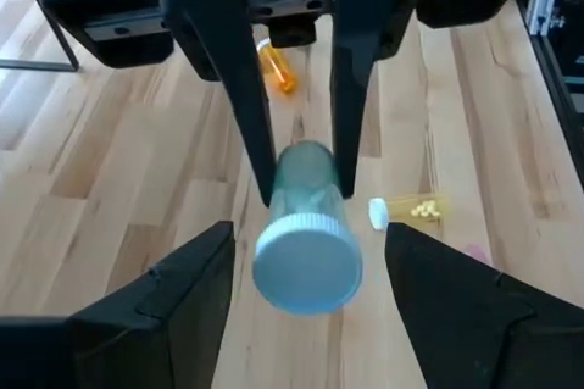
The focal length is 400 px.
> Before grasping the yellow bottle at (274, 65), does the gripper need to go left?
Yes.
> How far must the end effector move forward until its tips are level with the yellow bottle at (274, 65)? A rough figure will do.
34 cm.
